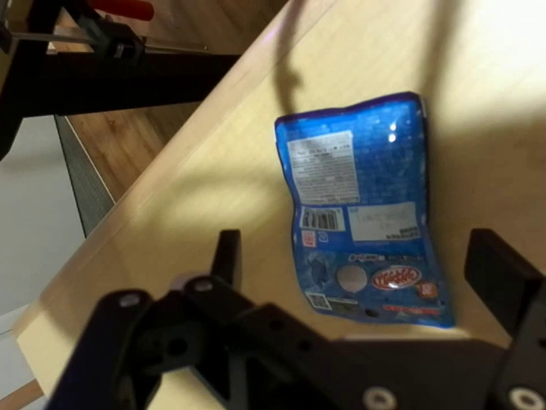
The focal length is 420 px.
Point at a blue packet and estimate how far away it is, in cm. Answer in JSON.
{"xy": [379, 182], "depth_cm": 20.1}
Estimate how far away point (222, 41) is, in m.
1.066
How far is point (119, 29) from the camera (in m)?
0.399
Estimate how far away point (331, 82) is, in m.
0.219
